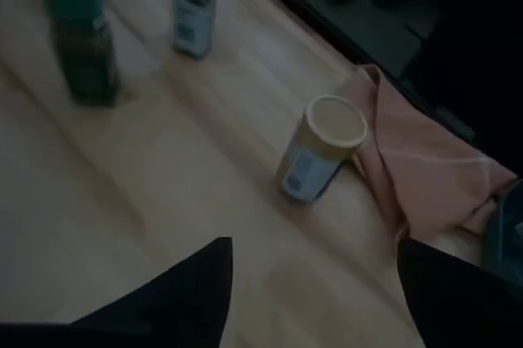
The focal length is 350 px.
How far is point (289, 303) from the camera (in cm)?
32.6
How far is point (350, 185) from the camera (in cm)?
41.6
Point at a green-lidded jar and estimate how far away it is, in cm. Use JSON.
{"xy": [79, 28], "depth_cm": 28.8}
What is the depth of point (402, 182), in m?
0.401
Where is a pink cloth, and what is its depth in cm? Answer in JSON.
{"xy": [435, 180], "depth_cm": 42.9}
